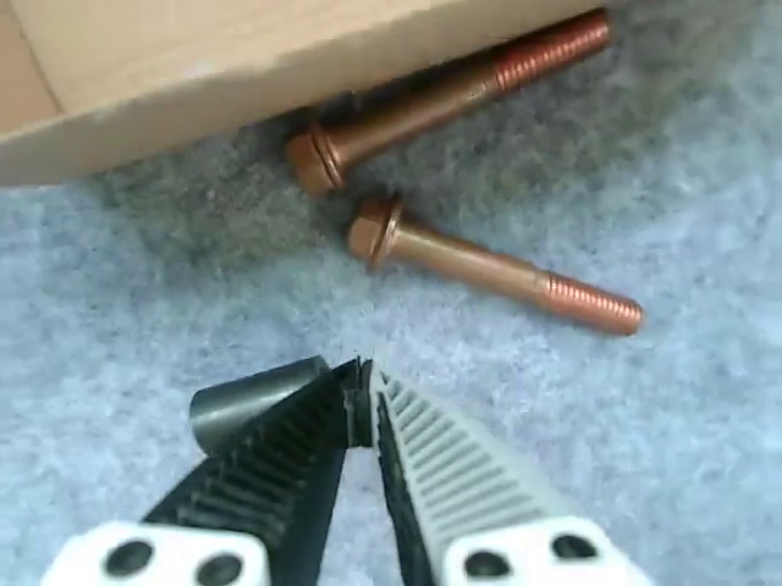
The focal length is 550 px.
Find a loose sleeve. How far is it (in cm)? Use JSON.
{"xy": [252, 402], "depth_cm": 13.4}
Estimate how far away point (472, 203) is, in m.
0.133
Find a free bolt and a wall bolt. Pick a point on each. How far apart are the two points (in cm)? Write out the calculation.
Free bolt: at (493, 271), depth ≈ 13.1 cm
Wall bolt: at (452, 95), depth ≈ 11.9 cm
Gap in the image plane ≈ 3.9 cm
Depth gap = 13.1 - 11.9 = 1.2 cm
Straight-line distance = √(gap in the image plane² + depth gap²) = √(3.9² + 1.2²) = 4.1 cm
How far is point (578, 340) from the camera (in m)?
0.141
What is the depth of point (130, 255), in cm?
13.9
